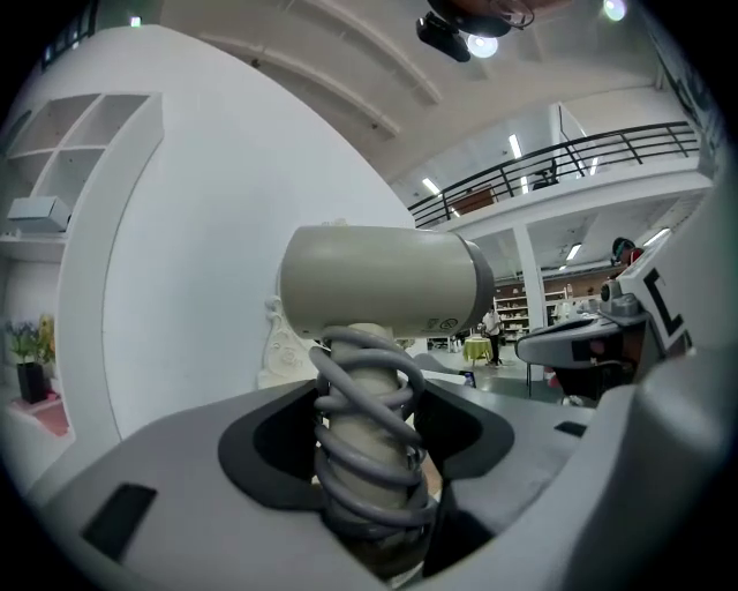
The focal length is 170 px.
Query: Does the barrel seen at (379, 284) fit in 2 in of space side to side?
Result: no
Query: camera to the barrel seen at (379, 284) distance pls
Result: Approximately 9.6 cm.
